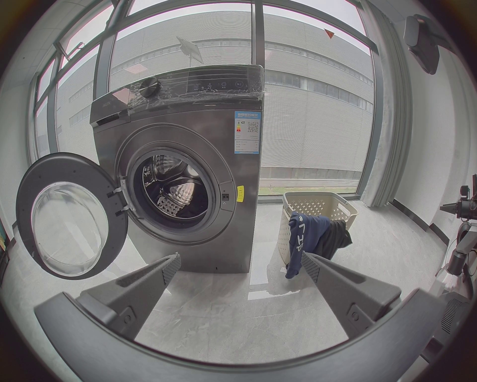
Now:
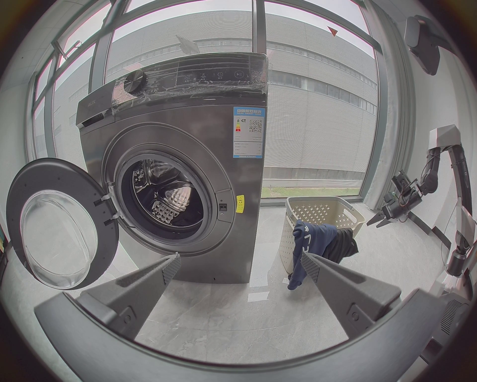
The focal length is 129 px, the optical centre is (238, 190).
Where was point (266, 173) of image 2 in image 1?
[267, 173]
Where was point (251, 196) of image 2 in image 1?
[249, 189]
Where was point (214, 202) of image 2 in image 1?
[217, 193]
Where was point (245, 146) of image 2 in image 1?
[244, 143]
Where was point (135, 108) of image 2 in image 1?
[150, 110]
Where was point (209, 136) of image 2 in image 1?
[214, 135]
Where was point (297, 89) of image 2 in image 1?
[296, 89]
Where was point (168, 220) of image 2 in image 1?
[174, 213]
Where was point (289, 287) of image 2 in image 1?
[287, 276]
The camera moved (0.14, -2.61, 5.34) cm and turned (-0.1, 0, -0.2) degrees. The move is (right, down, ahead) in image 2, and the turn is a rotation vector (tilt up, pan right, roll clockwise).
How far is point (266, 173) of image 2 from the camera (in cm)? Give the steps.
Same point in image 1: (267, 173)
Lens distortion: small
With the camera's turn undone = (267, 173) rotated by (0.1, 0, 0.2) degrees = (267, 173)
Parallax in x = 267 - 266 = 1 px, too small to triangulate
Estimated depth ≈ 115.6 cm
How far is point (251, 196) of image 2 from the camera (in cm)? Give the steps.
Same point in image 1: (249, 189)
Lens distortion: small
With the camera's turn undone = (249, 189) rotated by (0.1, 0, 0.2) degrees = (249, 189)
Parallax in y = 189 - 196 = -7 px, too small to triangulate
Estimated depth ≈ 33.0 cm
